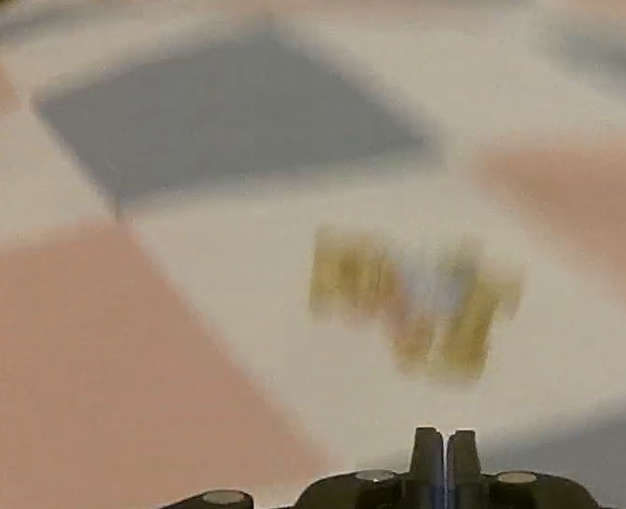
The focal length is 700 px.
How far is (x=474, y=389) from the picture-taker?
0.172m

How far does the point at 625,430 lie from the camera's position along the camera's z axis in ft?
0.504

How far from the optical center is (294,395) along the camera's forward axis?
180mm

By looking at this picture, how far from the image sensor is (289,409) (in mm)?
177

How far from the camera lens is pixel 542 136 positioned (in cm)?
25.3

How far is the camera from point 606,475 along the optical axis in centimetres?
14.5

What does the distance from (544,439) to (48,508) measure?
5.09 inches

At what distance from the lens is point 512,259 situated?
0.205m

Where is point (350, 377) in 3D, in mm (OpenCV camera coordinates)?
(10, 33, 182)

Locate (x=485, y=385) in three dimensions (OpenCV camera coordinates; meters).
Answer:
(0.044, 0.034, 0.172)

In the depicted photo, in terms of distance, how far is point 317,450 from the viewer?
0.167m
